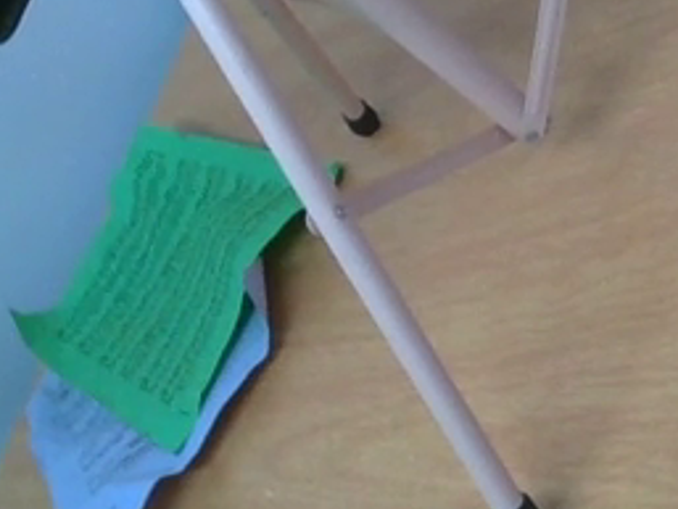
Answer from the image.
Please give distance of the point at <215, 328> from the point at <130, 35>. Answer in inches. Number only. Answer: 20
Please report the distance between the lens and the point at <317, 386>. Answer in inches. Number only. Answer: 23
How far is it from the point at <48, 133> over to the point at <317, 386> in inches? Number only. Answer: 21
